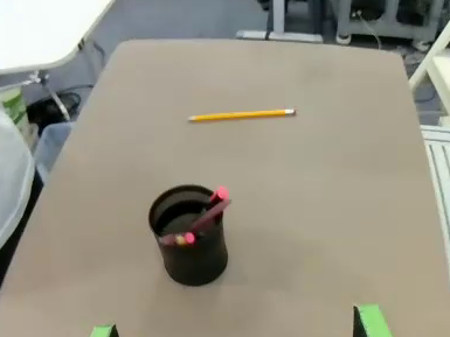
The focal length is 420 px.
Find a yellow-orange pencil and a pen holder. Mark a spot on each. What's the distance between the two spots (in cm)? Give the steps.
Yellow-orange pencil: pixel (261, 112), depth ~ 69.6 cm
Pen holder: pixel (194, 264), depth ~ 47.4 cm
Offset across the image ~ 24.1 cm
Depth offset = 69.6 - 47.4 = 22.2 cm
Distance = sqrt(offset across the image**2 + depth offset**2) = sqrt(24.1**2 + 22.2**2) = 32.8 cm
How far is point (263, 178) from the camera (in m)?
0.62
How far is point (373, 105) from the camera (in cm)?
70.8
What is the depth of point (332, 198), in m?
0.59
